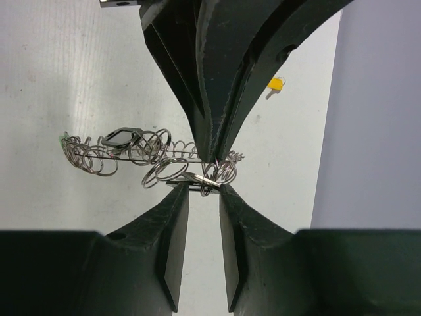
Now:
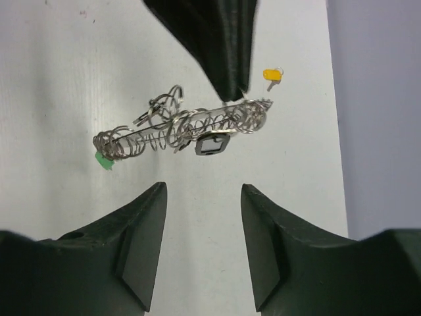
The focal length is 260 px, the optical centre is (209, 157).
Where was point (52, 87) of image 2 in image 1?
[33, 56]
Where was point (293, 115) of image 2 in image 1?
[284, 127]
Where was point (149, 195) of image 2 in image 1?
on the gripper
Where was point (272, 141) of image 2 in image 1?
[259, 151]
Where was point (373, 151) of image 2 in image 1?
[348, 176]
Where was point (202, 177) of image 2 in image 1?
hidden
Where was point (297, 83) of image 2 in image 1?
[295, 94]
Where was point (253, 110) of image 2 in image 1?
moved
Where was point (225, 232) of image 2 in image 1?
[196, 237]
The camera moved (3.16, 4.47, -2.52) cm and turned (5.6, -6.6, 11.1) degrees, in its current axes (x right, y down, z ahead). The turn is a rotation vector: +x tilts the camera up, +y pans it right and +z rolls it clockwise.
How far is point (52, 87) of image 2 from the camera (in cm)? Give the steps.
Match in image 1: (33, 56)
Lens distortion: small
With the camera's turn undone = (33, 56) rotated by (-5.6, 6.6, -11.1) degrees = (65, 119)
Parallax in y = 119 - 87 = 32 px
Pixels from centre = 119 - 157 = -38 px
Depth = (focal length × move down - pixels from centre × move ahead) / parallax = (260 × 4.47 - (-38) × (-2.52)) / 32 = (1162.2 - 95.76) / 32 = 1066.44 / 32 = 33.3 cm
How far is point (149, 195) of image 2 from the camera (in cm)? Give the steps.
Match in image 1: it moves with the camera, so can't triangulate
Depth ≈ 12.0 cm
